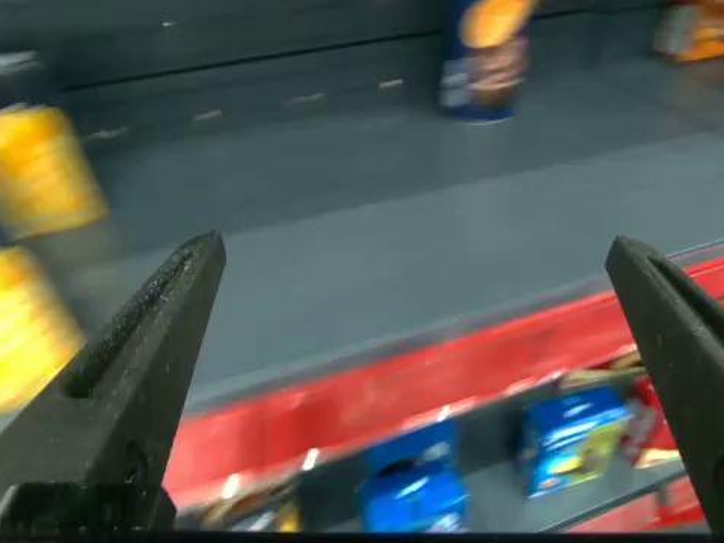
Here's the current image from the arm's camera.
**Depth of point x=68, y=246 from the viewer? Tell me briefly.**
31.7 centimetres.

**Order point x=383, y=74 and point x=82, y=483 by distance to the camera: which is closest? Tell me briefly.**
Point x=82, y=483, by the look of it.

**Could you estimate how far point x=122, y=412 is from the camera? Tell me briefly.**
7.5 centimetres, roughly.

**Looking at this photo, would you say point x=116, y=355 is nearer to the camera than point x=661, y=67?**
Yes.

**Distance of point x=67, y=223 from the lens? Tell me briefly.**
Roughly 33.0 centimetres from the viewpoint.

